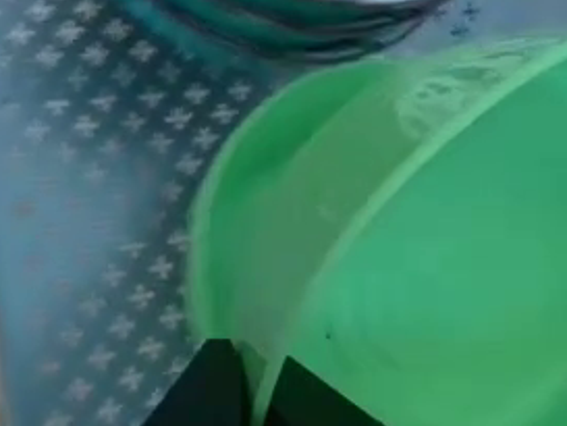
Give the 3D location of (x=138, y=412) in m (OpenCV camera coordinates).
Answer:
(-0.043, 0.060, 0.194)

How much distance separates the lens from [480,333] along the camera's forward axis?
0.151m

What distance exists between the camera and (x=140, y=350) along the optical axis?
199 mm

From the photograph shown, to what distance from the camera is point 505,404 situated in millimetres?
157

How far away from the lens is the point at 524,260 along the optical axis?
148 millimetres

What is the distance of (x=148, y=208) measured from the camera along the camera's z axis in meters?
0.210

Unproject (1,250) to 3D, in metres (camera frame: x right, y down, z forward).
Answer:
(-0.083, 0.011, 0.188)

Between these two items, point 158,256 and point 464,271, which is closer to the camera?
point 464,271

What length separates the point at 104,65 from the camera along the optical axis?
0.215m

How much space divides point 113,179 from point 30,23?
0.057 meters

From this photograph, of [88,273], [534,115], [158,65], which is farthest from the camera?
[158,65]

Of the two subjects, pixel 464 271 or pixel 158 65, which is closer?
pixel 464 271

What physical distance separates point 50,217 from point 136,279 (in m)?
0.032

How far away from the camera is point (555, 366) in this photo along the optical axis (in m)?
0.158

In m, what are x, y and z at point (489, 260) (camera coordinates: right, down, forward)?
(0.041, 0.010, 0.145)

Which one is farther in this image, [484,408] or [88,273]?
[88,273]

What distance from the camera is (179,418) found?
0.074m

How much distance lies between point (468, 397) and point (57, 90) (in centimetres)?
14.7

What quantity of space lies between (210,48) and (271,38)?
0.022 metres

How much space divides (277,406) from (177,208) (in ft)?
0.456

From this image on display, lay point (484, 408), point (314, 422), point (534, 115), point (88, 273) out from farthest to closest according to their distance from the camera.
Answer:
point (88, 273)
point (484, 408)
point (534, 115)
point (314, 422)

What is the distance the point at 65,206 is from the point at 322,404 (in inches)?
5.53

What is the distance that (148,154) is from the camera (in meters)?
0.215
